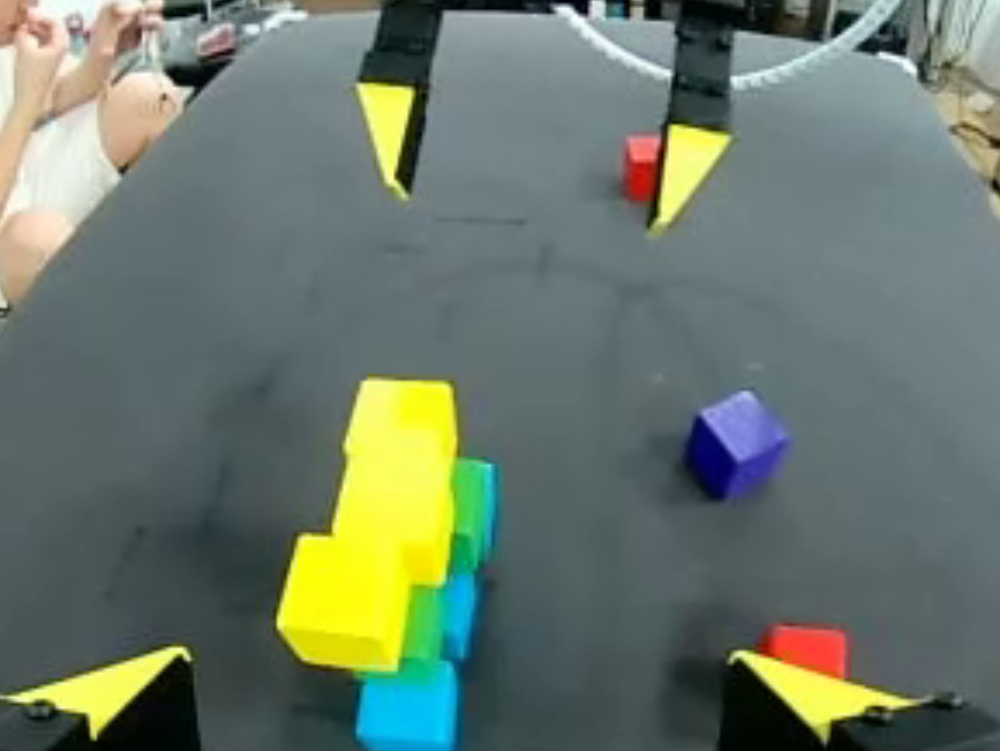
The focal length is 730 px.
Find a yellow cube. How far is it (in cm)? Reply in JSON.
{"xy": [340, 614], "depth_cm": 19.5}
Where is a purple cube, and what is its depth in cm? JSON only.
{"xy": [742, 441], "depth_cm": 29.1}
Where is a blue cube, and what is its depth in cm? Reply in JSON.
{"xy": [410, 711], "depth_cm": 23.0}
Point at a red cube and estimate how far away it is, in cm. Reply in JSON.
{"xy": [811, 648], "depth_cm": 23.0}
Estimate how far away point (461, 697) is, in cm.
26.1
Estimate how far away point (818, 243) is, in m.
0.42
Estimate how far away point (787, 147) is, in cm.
49.0
